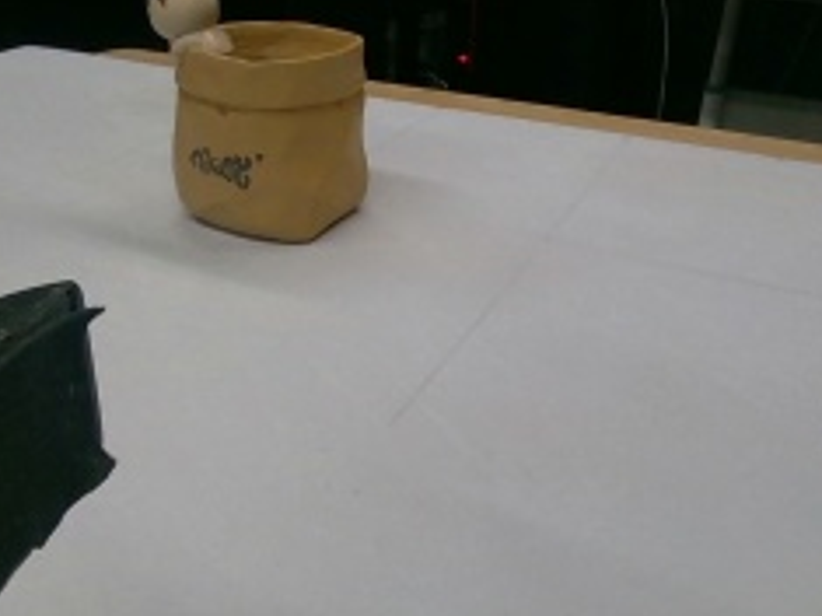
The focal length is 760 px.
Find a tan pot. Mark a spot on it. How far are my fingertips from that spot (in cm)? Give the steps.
Where the fingertips would meet: at (464, 331), depth ≈ 11.2 cm
Tan pot: at (267, 120), depth ≈ 29.5 cm
Ahead = object depth − fingertip depth = 29.5 − 11.2 = 18.3 cm
Right of the fingertips ≈ -6.2 cm
Down from the fingertips ≈ -7.1 cm
Distance = √(ahead² + right² + down²) = √(18.3² + (-6.2)² + (-7.1)²) = 20.6 cm
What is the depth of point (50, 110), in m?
0.487
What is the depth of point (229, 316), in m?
0.273
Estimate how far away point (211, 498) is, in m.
0.197
